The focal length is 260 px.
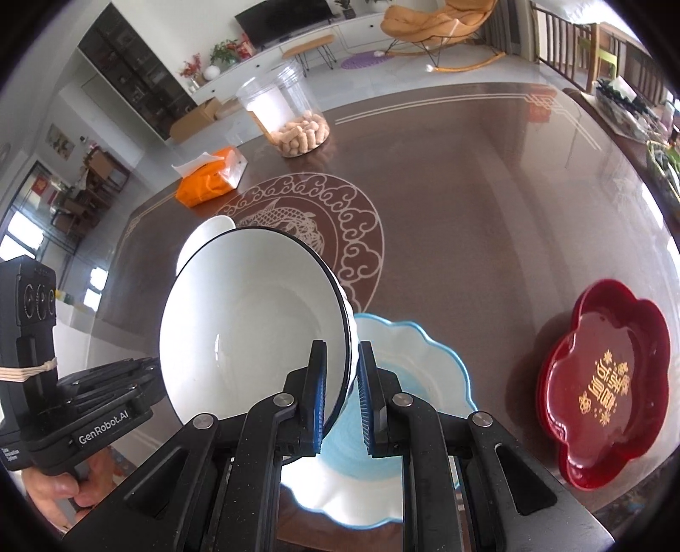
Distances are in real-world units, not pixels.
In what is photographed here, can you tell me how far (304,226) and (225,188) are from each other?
219 millimetres

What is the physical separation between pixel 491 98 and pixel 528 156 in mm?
178

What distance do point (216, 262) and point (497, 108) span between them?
1.617 ft

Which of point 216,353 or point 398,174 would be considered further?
point 398,174

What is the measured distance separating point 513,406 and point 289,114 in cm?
47.7

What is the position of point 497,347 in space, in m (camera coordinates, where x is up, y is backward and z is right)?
(-0.061, -0.202, 0.149)

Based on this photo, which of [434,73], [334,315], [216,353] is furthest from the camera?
[434,73]

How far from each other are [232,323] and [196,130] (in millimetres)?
3050

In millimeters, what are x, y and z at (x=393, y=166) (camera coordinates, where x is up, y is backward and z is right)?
(159, -336, 80)

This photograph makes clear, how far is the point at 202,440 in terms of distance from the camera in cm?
5.6

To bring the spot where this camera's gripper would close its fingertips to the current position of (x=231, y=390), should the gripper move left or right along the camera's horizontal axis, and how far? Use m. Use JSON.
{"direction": "left", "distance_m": 0.063}

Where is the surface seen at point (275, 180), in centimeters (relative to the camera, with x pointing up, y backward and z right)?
(17.0, -41.4, -10.3)

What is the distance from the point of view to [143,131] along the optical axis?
279.5 centimetres

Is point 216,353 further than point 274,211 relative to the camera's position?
No

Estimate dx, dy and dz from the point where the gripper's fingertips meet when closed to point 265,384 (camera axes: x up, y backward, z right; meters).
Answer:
(-0.022, -0.007, -0.041)

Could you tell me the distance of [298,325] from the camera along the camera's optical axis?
134 mm

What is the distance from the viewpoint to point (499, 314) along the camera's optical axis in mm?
213

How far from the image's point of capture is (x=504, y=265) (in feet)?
0.752

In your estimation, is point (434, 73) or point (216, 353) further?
point (434, 73)

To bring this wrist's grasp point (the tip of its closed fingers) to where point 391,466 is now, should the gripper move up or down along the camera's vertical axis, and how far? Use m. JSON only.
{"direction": "down", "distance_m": 0.126}

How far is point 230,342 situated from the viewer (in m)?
0.145

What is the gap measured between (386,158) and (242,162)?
0.953 feet

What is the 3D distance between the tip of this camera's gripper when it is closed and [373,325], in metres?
0.081

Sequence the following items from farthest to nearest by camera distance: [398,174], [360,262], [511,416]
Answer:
[398,174] > [360,262] > [511,416]

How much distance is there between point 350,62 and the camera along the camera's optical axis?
5.673 feet

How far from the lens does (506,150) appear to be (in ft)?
0.925

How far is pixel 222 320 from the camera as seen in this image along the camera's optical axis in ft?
0.476
